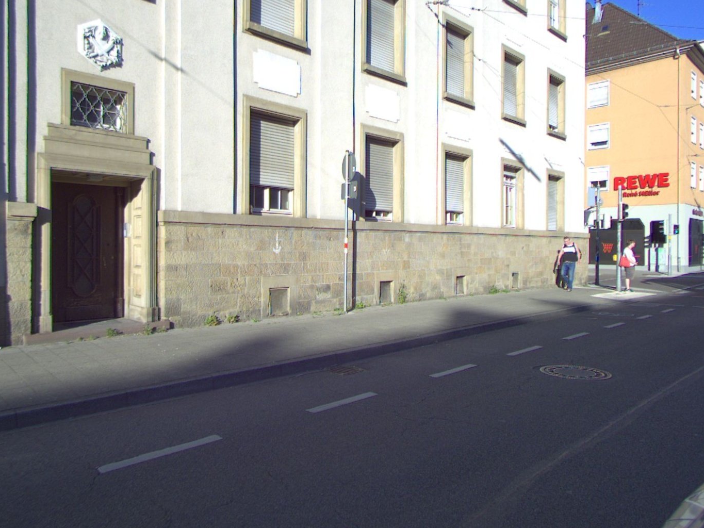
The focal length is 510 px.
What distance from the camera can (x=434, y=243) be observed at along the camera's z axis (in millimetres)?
13452

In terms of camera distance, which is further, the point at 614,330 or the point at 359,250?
the point at 359,250

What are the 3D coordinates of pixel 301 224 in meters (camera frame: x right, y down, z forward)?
(-0.99, -0.76, 10.02)

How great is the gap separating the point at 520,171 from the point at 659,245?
22.1m

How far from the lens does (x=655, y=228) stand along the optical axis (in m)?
34.8

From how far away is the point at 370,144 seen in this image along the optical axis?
1200cm

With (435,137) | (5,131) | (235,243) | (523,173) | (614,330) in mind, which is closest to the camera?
(5,131)

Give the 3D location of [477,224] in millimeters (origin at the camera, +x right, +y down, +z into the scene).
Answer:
(3469, -1071, 14916)

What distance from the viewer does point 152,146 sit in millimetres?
7908

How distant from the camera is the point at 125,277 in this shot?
8213 millimetres

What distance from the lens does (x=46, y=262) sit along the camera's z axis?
6681 millimetres

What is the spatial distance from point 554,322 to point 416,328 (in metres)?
3.59

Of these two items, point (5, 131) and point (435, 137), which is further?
point (435, 137)

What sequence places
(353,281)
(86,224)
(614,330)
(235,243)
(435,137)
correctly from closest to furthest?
(86,224) → (235,243) → (614,330) → (353,281) → (435,137)

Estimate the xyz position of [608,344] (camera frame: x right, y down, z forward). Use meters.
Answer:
(3.88, 1.18, 8.42)

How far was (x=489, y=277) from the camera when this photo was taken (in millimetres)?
15522

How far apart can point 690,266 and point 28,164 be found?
1448 inches

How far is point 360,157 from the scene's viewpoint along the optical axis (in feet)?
37.5

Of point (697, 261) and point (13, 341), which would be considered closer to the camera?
point (13, 341)

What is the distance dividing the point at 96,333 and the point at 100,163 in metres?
2.41

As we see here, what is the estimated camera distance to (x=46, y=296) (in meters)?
6.70

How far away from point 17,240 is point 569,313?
11.2 meters

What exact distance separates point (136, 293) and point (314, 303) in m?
3.62
